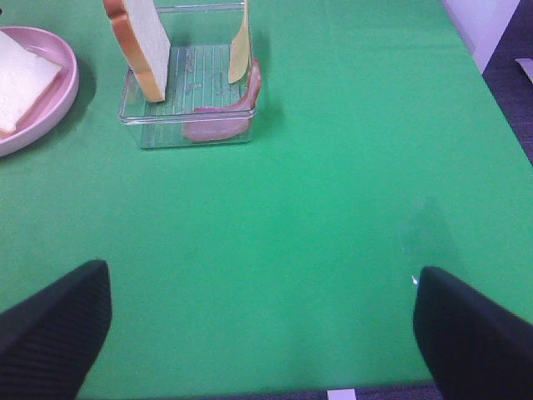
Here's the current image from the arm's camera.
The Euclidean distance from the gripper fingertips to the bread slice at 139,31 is 37 centimetres.
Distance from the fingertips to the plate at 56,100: 44 centimetres.
